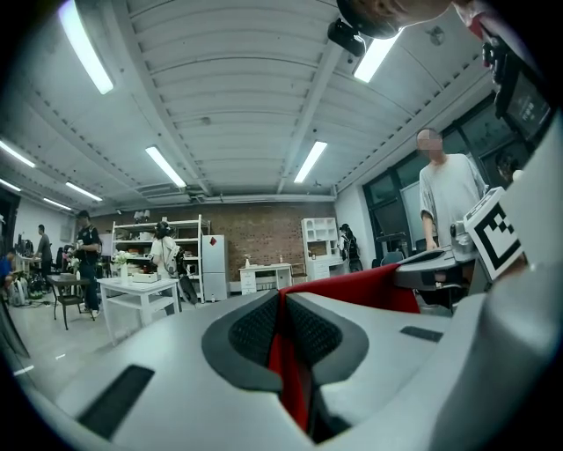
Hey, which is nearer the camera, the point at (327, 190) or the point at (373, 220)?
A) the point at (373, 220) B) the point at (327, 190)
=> A)
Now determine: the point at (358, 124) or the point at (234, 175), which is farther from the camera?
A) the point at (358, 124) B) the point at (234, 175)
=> B)
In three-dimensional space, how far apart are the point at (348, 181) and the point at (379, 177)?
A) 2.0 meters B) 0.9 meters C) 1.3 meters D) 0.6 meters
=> B)
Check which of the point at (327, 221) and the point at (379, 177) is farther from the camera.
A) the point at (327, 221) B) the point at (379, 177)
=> A)
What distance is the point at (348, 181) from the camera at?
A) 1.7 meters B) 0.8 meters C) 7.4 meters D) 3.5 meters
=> D)
